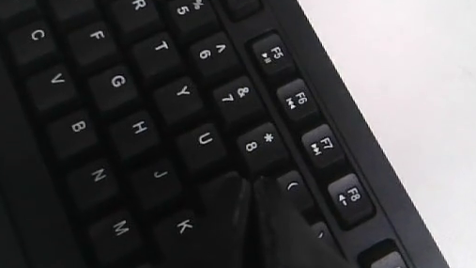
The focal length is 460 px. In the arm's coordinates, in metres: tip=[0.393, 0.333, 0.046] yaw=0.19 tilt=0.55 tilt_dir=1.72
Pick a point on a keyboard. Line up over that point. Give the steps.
Keyboard: pixel (136, 59)
Where the gripper would land: (244, 227)
Offset right in the image: about -0.040 m
Offset up in the image: about 0.058 m
Image right, in the arm's axes = (cos(yaw), sin(yaw)) = (cos(0.19), sin(0.19)) = (0.982, 0.189)
Image up, in the arm's axes = (-sin(yaw), cos(yaw)) = (-0.189, 0.982)
Move = offset right * image right + offset up * image up = -0.040 * (0.982, 0.189) + 0.058 * (-0.189, 0.982) = (-0.050, 0.049) m
Target = tip + move = (0.393, 0.333) + (-0.050, 0.049) = (0.343, 0.382) m
Distance to move = sqrt((-0.050)^2 + 0.049^2) = 0.070 m
Lined up before the move (within 0.02 m)? 0.070 >= 0.02, so no
